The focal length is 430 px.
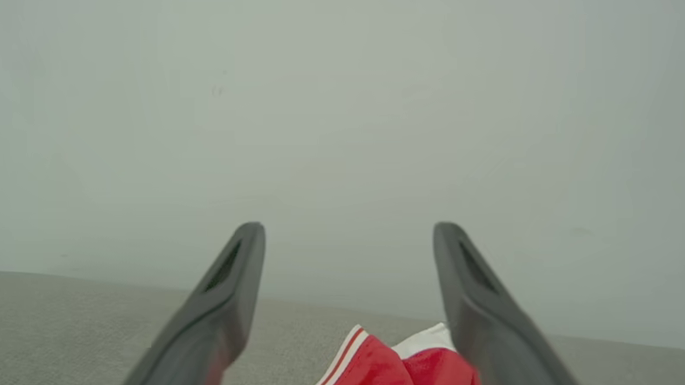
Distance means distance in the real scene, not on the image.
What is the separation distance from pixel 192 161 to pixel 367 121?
300 mm

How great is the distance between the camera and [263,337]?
0.43 metres

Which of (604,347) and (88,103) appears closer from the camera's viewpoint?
(604,347)

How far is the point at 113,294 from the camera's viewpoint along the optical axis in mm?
535

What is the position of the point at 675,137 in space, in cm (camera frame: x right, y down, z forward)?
(43.0, -7.1, 53.8)

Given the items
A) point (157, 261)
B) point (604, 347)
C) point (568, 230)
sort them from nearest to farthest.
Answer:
1. point (604, 347)
2. point (568, 230)
3. point (157, 261)

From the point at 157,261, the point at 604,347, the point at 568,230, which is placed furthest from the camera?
the point at 157,261

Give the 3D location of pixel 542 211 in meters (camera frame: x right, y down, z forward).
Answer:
(0.283, 0.027, 0.594)

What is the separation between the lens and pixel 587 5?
1.740ft

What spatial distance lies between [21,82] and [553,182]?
89.7 centimetres

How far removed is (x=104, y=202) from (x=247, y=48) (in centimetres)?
39.1

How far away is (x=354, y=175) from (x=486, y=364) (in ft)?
1.88

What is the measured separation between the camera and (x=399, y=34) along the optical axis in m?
0.59

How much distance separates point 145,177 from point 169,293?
0.27 meters

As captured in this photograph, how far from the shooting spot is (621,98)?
54.3 cm

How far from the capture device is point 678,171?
0.55 meters

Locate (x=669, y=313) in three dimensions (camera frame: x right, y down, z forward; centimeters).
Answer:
(46.7, 17.2, 58.2)

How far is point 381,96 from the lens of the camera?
61.1 cm

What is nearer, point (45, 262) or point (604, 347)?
point (604, 347)

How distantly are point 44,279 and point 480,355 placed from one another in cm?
68.7

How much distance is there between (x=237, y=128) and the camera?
0.67 m

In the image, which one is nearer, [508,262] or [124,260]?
[508,262]

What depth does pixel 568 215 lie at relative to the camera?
0.59 metres
